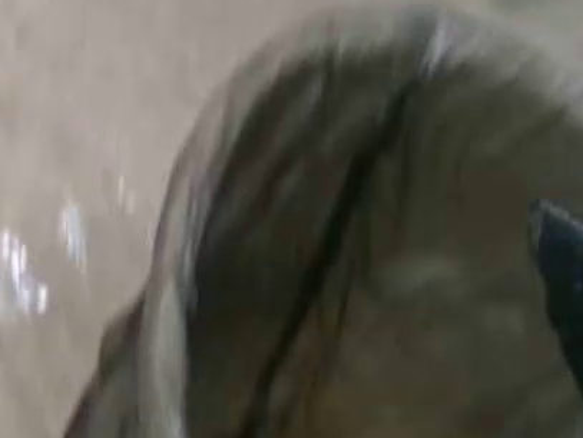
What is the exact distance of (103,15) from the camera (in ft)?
1.70

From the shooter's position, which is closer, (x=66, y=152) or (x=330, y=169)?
(x=330, y=169)

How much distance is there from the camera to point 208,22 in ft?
1.87

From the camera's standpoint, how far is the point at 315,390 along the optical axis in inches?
14.27

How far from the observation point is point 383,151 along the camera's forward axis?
0.29 m

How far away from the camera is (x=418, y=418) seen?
0.35m

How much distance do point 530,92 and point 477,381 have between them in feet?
0.36

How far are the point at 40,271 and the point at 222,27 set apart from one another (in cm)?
24.1

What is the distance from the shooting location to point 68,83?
0.47 m

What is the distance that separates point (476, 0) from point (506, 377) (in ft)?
1.59

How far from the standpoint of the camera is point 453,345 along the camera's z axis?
0.34 meters

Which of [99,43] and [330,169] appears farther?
[99,43]

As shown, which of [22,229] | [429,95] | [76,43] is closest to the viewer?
[429,95]

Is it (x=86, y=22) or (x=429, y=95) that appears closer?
(x=429, y=95)

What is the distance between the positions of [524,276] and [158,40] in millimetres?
320

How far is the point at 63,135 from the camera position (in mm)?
453

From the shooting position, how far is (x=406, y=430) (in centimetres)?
35.9

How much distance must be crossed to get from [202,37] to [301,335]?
0.27 meters

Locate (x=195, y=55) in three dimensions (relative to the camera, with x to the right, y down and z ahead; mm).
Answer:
(-76, -96, 546)

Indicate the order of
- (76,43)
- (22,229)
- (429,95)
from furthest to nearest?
(76,43)
(22,229)
(429,95)

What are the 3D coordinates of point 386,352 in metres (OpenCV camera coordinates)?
(0.043, 0.048, 0.349)

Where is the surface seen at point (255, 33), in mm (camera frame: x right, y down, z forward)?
(-32, -116, 592)

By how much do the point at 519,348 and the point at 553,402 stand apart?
0.02 m
